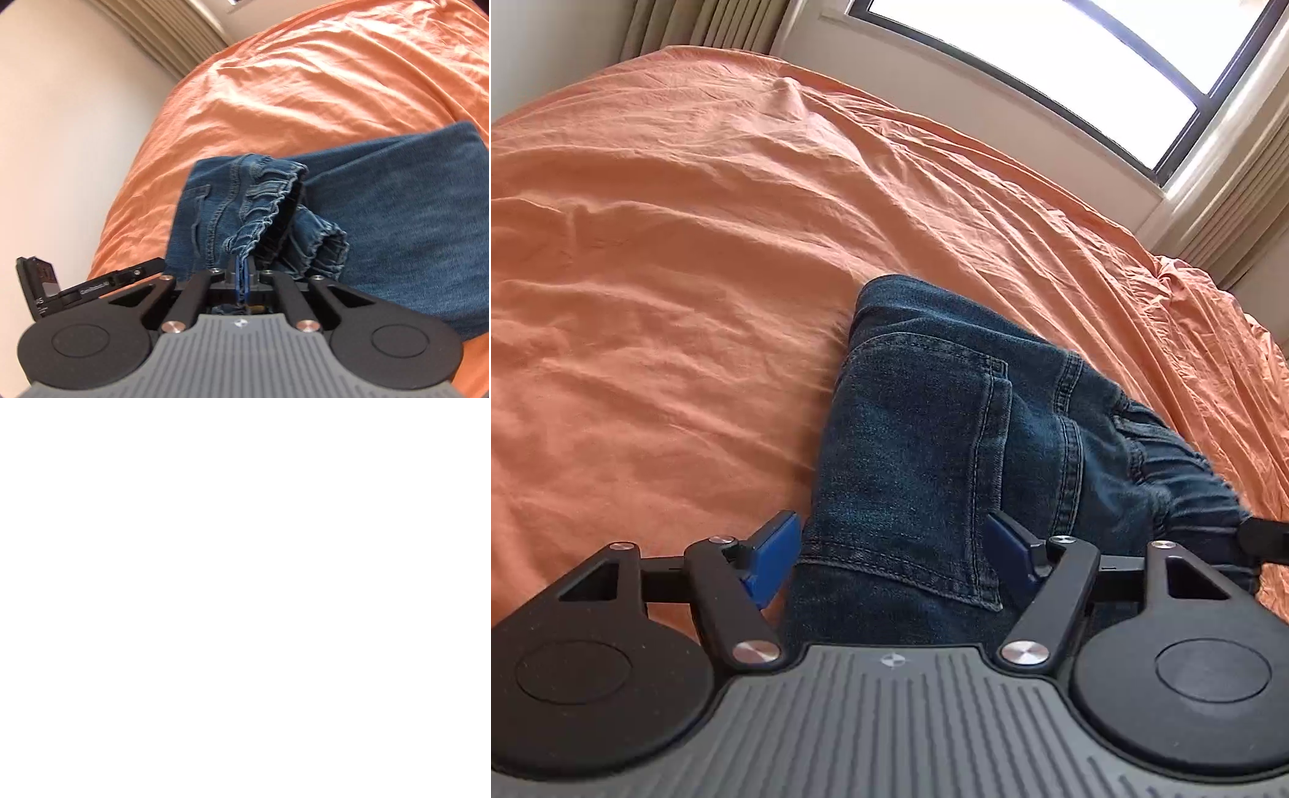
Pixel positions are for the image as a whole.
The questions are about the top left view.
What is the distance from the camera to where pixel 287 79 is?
0.425 metres

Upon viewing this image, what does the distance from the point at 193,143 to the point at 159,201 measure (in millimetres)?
149

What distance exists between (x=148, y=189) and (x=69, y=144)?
0.852m

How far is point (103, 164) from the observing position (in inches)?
42.20

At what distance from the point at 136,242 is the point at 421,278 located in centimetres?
50.5

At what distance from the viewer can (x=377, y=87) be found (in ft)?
0.909

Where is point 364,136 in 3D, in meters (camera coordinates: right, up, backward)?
(0.160, 0.093, -0.262)

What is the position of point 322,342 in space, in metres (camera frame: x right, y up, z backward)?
(0.020, -0.035, -0.048)

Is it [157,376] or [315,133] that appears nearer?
[157,376]

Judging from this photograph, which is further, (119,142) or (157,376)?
(119,142)

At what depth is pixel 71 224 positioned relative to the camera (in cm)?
90.0

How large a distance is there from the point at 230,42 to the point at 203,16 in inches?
10.26

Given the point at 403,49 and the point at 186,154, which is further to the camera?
the point at 186,154

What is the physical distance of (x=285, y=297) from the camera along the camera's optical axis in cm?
7.4

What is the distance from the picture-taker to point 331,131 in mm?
296

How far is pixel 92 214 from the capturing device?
1003 millimetres

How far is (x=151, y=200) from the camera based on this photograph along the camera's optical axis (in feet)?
1.609
